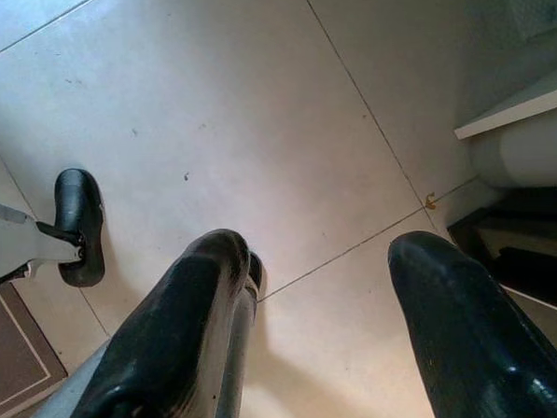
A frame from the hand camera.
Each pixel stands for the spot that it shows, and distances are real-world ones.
### Please estimate how far the point at <292, 58> lies from the point at <85, 275>.
0.493 m

### Could you work out the distance between the point at <185, 135> and the point at <283, 63>?
0.202 m

### Depth of the point at <486, 207> from the viewer?
0.650 m

